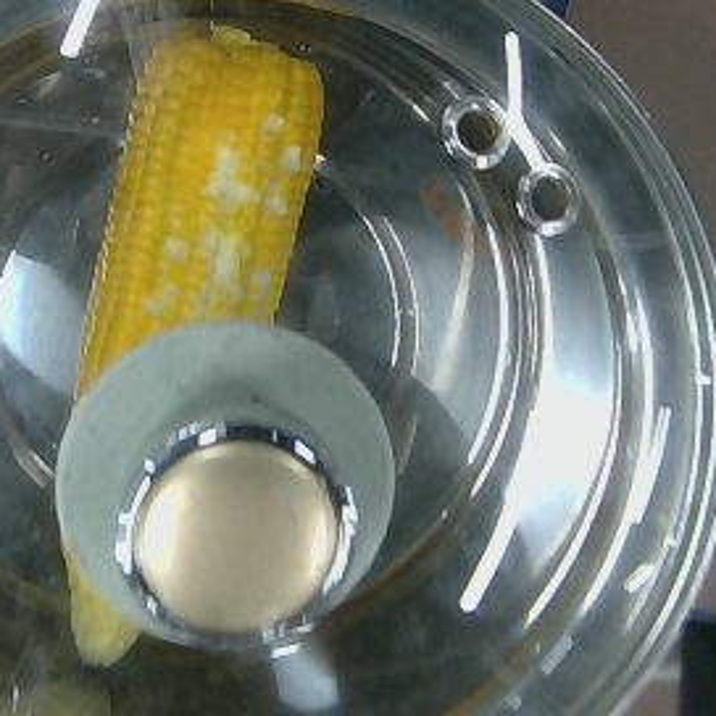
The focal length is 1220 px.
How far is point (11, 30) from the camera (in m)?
0.279
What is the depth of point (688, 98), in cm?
41.5
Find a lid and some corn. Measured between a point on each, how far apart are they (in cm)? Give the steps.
Lid: at (314, 546), depth ≈ 22.3 cm
Corn: at (225, 117), depth ≈ 31.0 cm
Gap across the image ≈ 8.6 cm
Depth gap = 31.0 − 22.3 = 8.7 cm
Total distance = √(gap across the image² + depth gap²) = √(8.6² + 8.7²) = 12.2 cm
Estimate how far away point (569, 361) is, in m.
0.312
